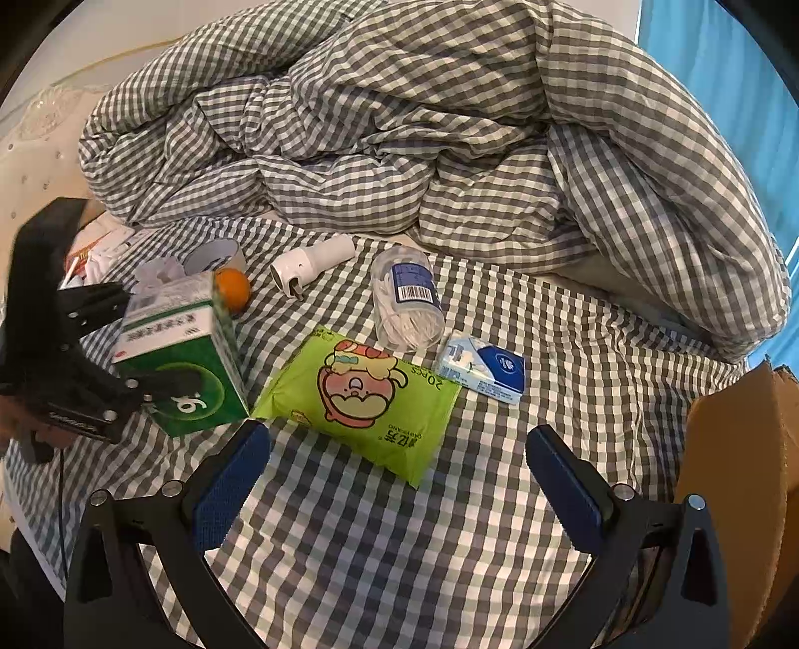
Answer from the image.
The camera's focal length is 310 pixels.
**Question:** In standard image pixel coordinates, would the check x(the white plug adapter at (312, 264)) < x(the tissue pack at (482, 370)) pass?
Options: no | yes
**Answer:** yes

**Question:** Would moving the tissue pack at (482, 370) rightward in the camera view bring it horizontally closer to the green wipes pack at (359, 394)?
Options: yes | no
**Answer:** no

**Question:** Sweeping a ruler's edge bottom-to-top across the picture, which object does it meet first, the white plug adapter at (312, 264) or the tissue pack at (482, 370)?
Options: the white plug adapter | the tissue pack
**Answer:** the tissue pack

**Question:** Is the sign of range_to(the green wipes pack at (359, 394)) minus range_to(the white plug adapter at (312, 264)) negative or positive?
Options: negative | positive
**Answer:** negative

